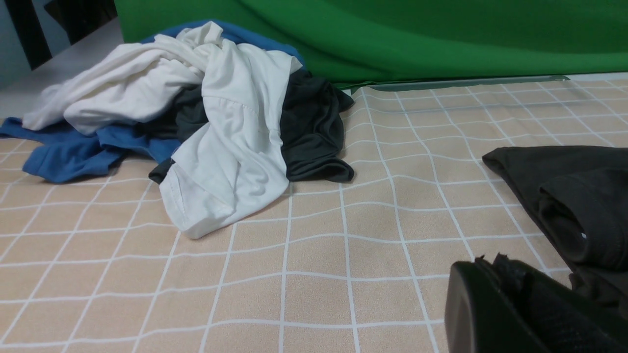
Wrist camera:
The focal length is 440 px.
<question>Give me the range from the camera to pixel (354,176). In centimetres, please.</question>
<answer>approx. 42.2 centimetres</answer>
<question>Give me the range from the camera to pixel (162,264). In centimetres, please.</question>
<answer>approx. 34.0 centimetres</answer>
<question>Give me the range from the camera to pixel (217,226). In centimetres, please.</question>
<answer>approx. 37.0 centimetres</answer>
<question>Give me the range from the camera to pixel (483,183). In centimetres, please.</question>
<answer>approx. 40.5 centimetres</answer>
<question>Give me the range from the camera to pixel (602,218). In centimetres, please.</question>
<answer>approx. 29.0 centimetres</answer>
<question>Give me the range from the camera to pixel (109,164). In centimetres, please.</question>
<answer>approx. 45.5 centimetres</answer>
